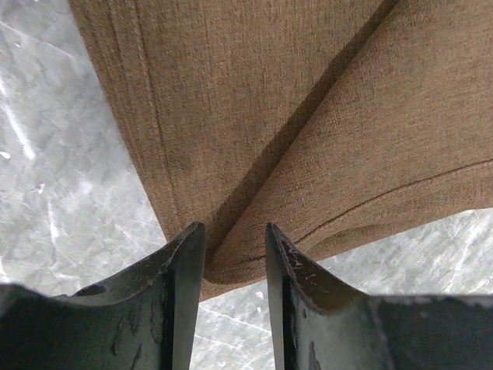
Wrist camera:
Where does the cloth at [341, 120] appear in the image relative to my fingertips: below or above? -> In the image, the cloth at [341, 120] is above the fingertips.
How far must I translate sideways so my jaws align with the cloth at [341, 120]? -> 0.050 m to the right, more or less.
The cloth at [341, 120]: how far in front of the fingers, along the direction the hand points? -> Looks like 0.046 m.
